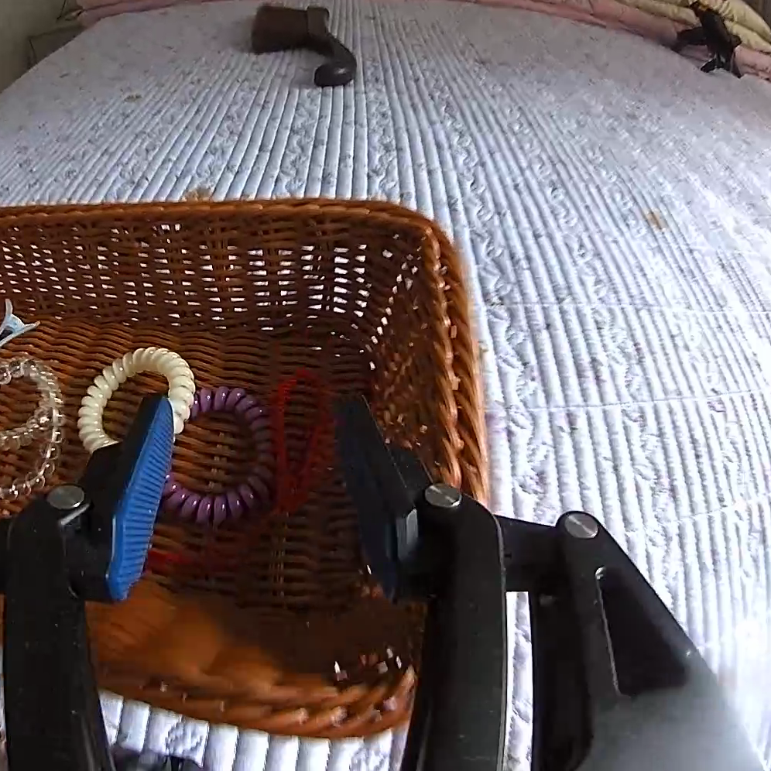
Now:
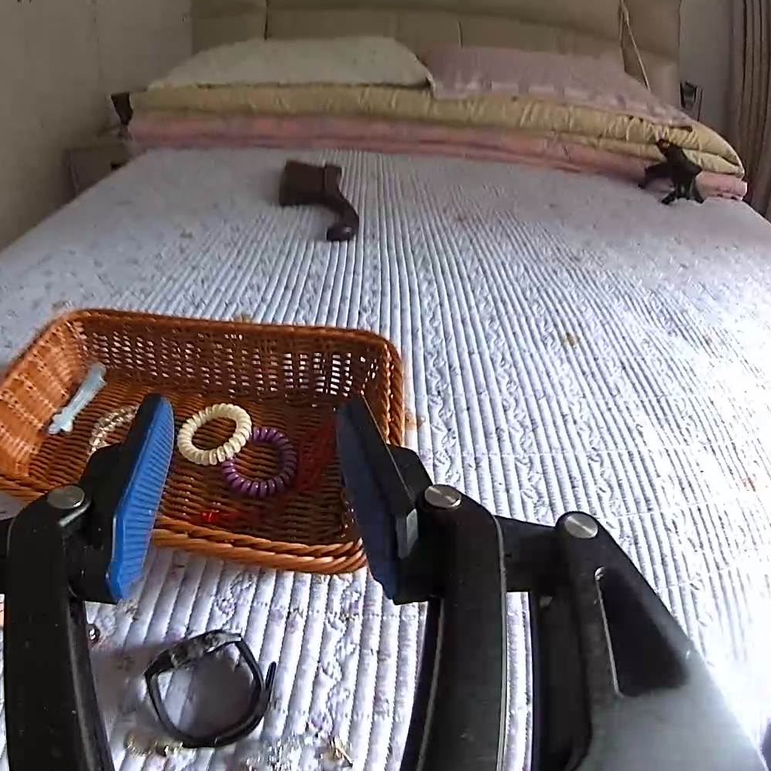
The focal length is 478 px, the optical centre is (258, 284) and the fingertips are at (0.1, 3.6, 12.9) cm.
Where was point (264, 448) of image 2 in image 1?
[224, 424]
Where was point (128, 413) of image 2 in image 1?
[6, 371]
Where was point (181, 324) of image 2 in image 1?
[87, 216]
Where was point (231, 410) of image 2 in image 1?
[162, 360]
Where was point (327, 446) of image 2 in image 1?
[332, 412]
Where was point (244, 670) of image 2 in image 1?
out of view
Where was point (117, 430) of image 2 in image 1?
out of view
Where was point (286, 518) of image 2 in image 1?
[265, 557]
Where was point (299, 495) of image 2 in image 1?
[286, 512]
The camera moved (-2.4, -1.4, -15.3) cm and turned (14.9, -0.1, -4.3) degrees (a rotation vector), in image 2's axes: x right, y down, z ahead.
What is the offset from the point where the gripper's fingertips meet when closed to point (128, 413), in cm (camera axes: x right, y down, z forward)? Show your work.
Match in image 1: (6, 371)
Lens distortion: too large to triangulate
Depth ≈ 33.9 cm
Right of the camera ≈ -9.7 cm
Down from the camera ≈ 9.7 cm
From the fingertips = (right, down, depth) - fingertips = (-9.7, 9.7, 33.9) - (0.1, 3.6, 12.9) = (-9.8, 6.1, 21.0) cm
Is that point where the fingertips would close? no
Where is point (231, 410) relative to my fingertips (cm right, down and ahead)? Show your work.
Match in image 1: (162, 360)
Lens distortion: small
Without the rotation = (162, 360) rotated by (-14.9, 0.1, 4.3) degrees = (145, 488)
Parallax in x = 145 - 231 = -86 px
Pixels from centre = 145 - 258 = -113 px
Depth = (focal length × move right - pixels from centre × move ahead) / parallax = (478 × (-2.4) - (-113) × (-15.3)) / (-86) = (-1147.2 - 1728.9) / (-86) = -2876.1 / (-86) = 33.4 cm
Right of the camera ≈ -1.9 cm
Down from the camera ≈ 9.1 cm
From the fingertips = (right, down, depth) - fingertips = (-1.9, 9.1, 33.4) - (0.1, 3.6, 12.9) = (-2.0, 5.5, 20.5) cm
Is that point where the fingertips would close? no
